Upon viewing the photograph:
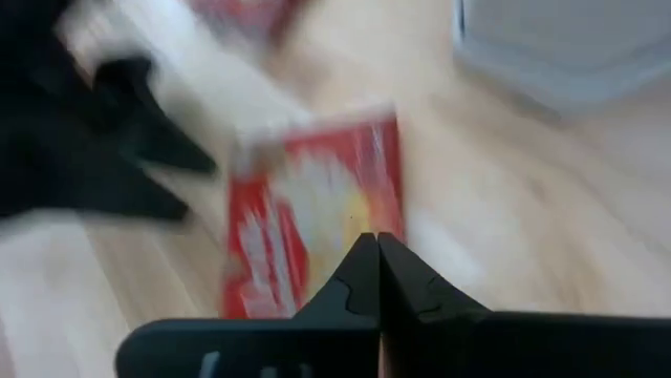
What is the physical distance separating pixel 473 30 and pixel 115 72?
22.4cm

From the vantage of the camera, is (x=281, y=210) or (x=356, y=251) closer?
(x=356, y=251)

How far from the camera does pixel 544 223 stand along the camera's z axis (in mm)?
161

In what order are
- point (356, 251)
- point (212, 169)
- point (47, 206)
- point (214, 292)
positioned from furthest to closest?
point (212, 169) > point (214, 292) > point (47, 206) > point (356, 251)

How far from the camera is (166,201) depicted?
6.80 inches

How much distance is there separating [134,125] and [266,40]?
11.6 cm

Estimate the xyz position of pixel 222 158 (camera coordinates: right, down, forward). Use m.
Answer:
(-0.082, -0.024, 0.238)

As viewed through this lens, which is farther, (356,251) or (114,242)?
(114,242)

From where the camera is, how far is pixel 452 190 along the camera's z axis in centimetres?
18.0

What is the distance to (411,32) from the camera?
22.3 centimetres

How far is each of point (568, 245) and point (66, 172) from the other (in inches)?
9.08

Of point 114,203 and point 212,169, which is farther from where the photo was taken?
point 212,169

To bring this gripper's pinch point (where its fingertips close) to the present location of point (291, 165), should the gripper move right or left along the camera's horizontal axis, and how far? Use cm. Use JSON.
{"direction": "left", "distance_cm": 3.8}

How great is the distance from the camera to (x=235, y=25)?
280mm

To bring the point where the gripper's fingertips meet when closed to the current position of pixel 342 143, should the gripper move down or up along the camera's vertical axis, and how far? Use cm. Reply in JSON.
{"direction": "up", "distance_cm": 4.5}

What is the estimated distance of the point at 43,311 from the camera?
0.249 m

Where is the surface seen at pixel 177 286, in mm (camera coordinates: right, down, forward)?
(-104, 60, 217)

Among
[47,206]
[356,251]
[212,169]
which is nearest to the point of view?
[356,251]

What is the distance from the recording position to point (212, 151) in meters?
0.244

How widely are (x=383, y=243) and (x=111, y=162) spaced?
0.449 feet

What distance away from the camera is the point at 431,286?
71mm

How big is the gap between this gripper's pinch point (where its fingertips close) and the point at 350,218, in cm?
6.0

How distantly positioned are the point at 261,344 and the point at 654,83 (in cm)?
21.7

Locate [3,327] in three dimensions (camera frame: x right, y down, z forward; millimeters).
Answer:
(-255, 102, 257)

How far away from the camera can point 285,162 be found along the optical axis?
0.645ft

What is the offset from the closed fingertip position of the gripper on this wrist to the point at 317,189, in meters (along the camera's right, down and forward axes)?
(-0.022, -0.020, 0.071)

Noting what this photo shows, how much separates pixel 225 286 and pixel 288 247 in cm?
4.4
